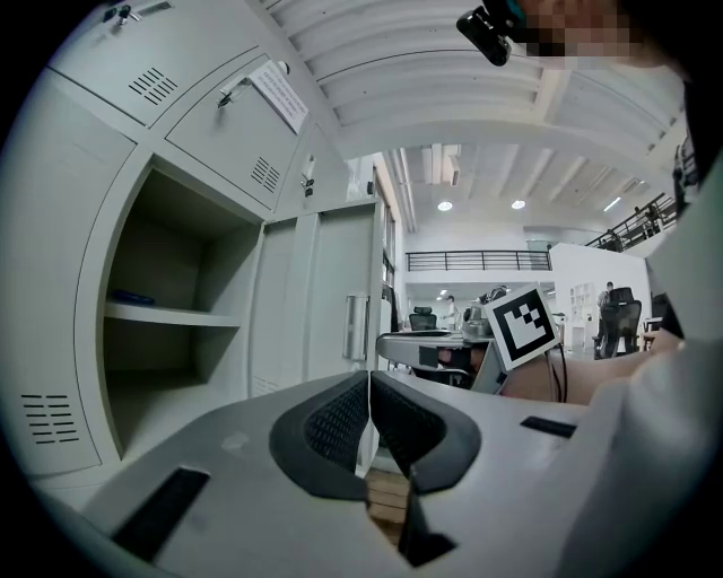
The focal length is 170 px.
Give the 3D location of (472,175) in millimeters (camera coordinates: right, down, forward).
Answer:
(3192, -3357, 4011)

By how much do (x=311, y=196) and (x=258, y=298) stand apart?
0.336 m

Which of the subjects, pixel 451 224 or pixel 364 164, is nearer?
pixel 364 164

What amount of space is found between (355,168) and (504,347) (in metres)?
2.442

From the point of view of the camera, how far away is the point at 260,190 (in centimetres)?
29.8

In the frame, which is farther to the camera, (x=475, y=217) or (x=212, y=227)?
(x=475, y=217)

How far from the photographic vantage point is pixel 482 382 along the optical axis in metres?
0.122

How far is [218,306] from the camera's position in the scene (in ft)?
1.199

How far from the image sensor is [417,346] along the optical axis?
0.172 m

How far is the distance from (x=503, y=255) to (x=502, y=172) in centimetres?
283.6

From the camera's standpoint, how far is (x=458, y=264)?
570.4 centimetres

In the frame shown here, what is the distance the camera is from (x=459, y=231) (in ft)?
18.965

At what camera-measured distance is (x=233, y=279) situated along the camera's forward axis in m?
0.356

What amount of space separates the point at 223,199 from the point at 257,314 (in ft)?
0.744

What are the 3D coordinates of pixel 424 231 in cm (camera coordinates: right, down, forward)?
(231.8, -222.0, 628.7)

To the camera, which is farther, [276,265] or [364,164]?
[364,164]

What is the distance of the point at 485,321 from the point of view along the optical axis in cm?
15.9
